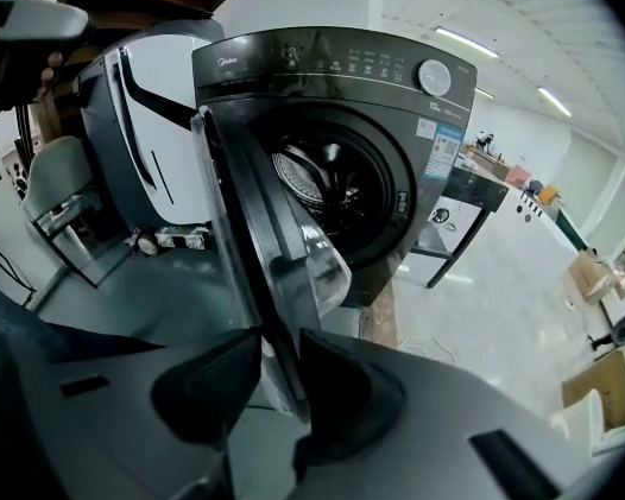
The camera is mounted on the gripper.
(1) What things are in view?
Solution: washing machine, chair, white-fronted appliance, table, cardboard boxes, ceiling lights, gripper
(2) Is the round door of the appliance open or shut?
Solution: open
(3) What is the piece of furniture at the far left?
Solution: a chair
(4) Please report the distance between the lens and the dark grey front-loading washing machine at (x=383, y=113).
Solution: about 26.9 cm
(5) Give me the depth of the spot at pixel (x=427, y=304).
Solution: about 115.3 cm
